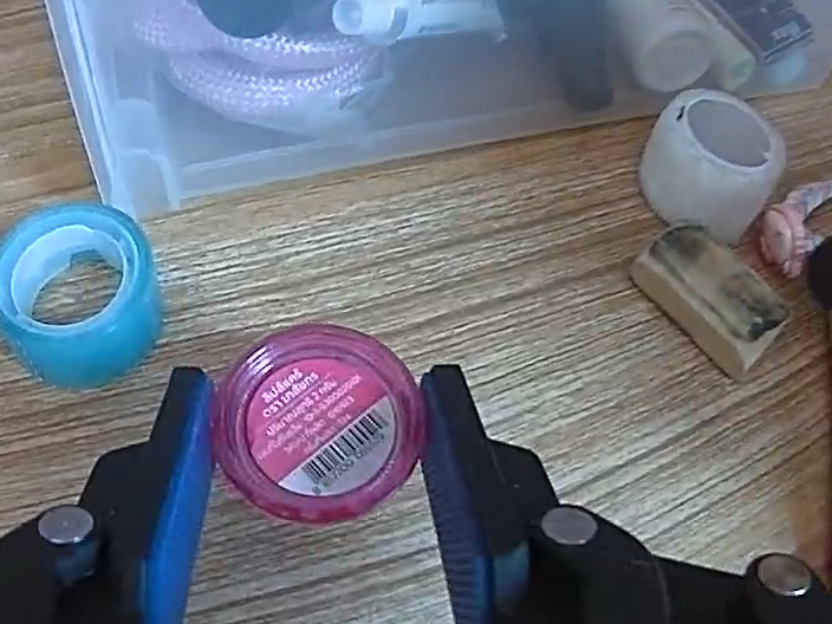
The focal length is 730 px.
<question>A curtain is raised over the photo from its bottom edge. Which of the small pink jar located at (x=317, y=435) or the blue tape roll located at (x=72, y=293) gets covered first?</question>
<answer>the small pink jar</answer>
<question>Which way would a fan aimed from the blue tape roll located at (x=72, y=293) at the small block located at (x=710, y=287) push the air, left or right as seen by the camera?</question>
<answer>right</answer>
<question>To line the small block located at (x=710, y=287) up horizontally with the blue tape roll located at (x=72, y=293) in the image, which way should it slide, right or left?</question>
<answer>left</answer>
